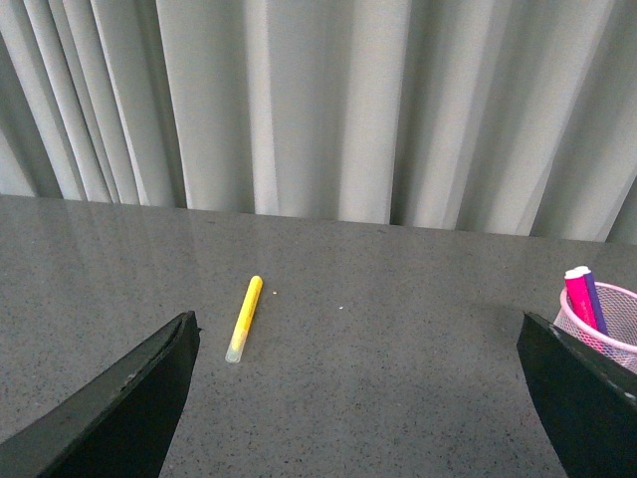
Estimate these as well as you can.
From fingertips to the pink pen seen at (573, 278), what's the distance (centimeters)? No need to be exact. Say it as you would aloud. Thirty-five centimetres
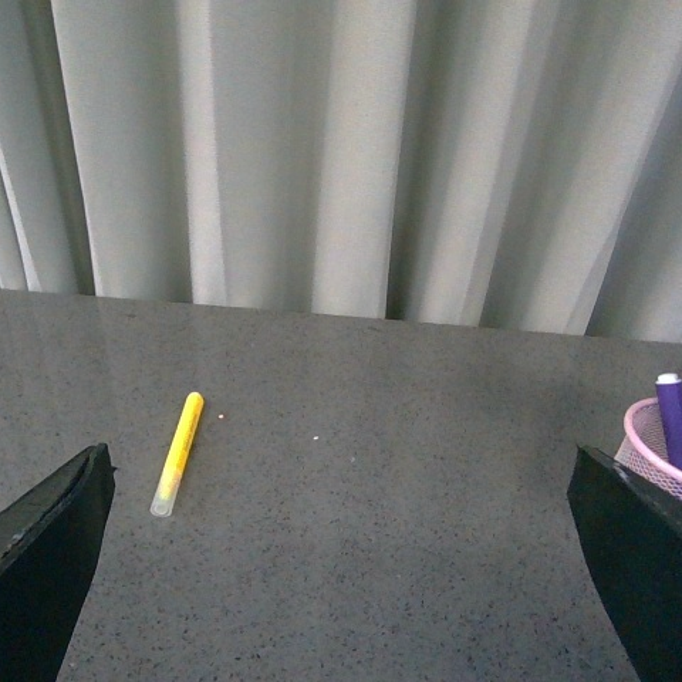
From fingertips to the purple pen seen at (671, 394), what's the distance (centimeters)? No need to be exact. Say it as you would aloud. Thirty-six centimetres
